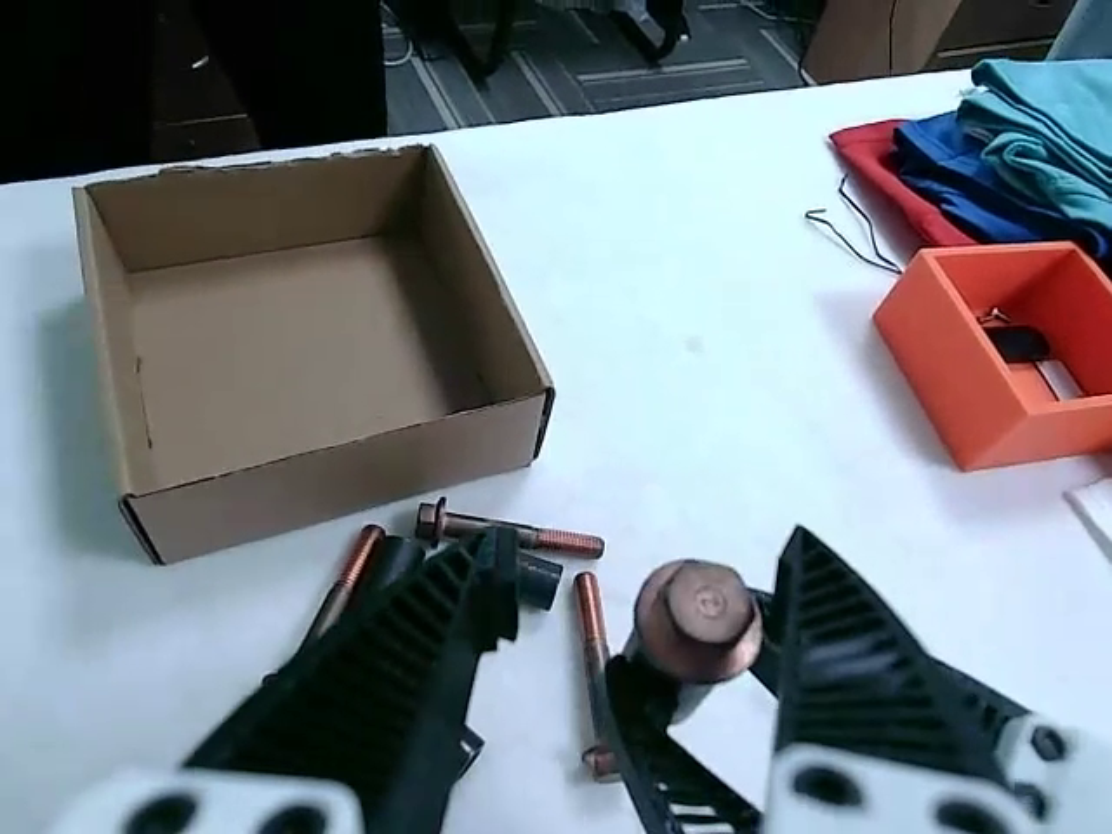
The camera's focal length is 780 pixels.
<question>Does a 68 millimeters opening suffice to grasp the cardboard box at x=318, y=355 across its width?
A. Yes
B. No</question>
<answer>B</answer>
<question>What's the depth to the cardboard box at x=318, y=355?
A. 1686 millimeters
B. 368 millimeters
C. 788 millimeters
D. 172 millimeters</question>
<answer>B</answer>
